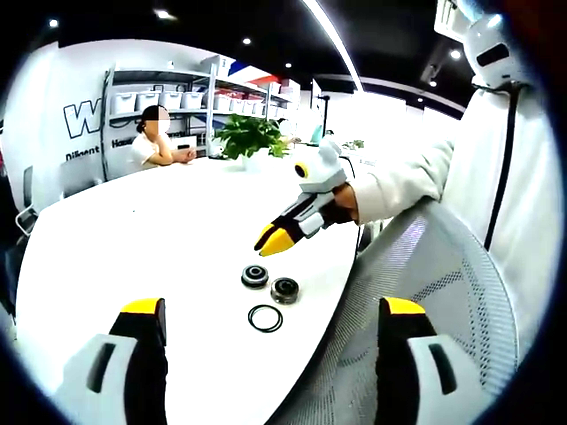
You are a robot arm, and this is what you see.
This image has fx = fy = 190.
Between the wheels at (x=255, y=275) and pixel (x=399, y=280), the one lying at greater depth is the wheels at (x=255, y=275).
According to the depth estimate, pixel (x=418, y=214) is 25.8 centimeters from the camera.
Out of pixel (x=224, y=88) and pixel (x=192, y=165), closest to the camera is pixel (x=192, y=165).
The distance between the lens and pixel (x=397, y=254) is 25.7 centimeters.
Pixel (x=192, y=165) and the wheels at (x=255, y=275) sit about 103.8 centimeters from each other.
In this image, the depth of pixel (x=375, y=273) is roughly 28.4 centimeters.
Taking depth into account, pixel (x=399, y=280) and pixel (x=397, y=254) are 5.9 centimeters apart.
